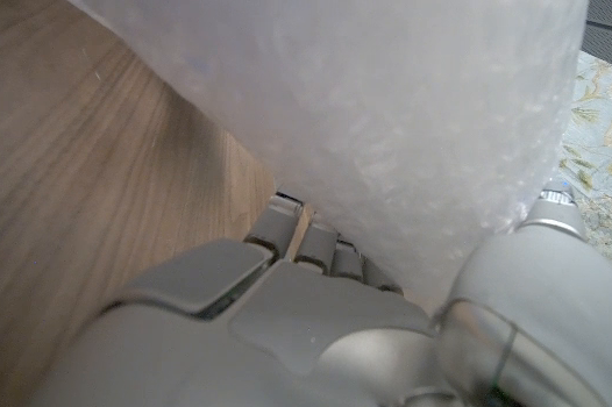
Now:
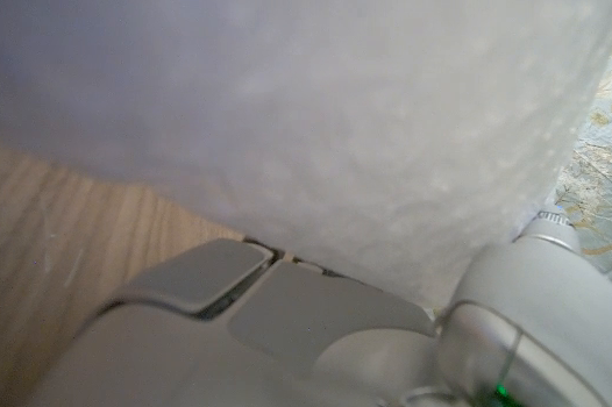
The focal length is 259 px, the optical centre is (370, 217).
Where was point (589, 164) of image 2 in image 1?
[608, 217]
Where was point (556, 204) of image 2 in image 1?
hidden
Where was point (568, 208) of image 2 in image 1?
hidden
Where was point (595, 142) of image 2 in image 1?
out of view
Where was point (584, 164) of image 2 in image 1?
[603, 216]
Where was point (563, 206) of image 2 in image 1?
hidden
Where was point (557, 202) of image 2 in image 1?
hidden
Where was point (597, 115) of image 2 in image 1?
out of view
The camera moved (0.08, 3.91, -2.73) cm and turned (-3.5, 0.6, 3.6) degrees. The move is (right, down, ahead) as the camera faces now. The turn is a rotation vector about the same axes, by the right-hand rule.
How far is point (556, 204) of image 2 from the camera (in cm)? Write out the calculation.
Match in image 1: hidden, so can't triangulate
Depth by eye ~ 48.1 cm
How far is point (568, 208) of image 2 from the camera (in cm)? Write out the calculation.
Match in image 1: hidden, so can't triangulate
Depth by eye ~ 47.1 cm
